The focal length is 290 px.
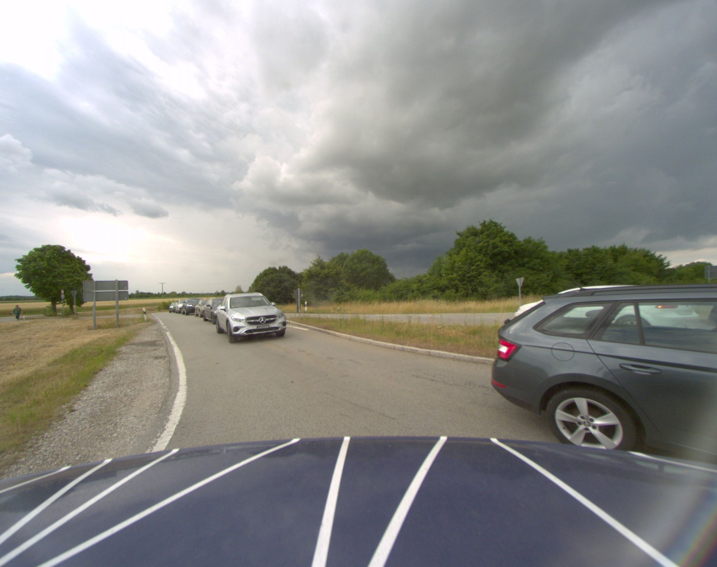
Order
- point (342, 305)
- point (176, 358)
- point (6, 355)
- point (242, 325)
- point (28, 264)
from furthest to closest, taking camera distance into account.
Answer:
1. point (28, 264)
2. point (342, 305)
3. point (6, 355)
4. point (242, 325)
5. point (176, 358)

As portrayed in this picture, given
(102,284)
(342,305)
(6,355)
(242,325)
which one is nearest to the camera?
(242,325)

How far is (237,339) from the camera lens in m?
8.80

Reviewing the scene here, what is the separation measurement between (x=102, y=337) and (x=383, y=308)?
18.5 meters

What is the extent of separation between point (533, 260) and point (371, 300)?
18.6m

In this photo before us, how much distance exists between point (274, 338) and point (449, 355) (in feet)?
22.0

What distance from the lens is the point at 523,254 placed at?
3362cm

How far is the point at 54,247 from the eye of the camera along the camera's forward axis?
32.0 meters

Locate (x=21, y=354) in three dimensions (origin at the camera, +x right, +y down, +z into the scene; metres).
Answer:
(-11.82, 2.49, 9.45)

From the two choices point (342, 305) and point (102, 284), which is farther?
point (342, 305)

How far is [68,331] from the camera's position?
1601 centimetres

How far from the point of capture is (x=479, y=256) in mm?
32560

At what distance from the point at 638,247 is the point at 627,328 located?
55260 mm

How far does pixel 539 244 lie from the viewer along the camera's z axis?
3326 cm

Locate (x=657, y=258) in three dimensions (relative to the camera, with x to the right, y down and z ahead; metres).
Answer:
(41.63, -3.34, 41.72)

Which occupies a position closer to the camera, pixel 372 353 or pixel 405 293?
pixel 372 353

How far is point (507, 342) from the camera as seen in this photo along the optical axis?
3.12m

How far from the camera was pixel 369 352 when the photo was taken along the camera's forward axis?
7.48 metres

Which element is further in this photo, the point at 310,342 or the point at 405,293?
the point at 405,293

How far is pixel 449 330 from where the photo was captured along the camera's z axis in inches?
364

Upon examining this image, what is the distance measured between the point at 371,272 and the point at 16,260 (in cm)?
3942

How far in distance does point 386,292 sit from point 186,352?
27.7 m

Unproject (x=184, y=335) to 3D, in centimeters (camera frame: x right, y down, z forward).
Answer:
(-771, 232, 1224)
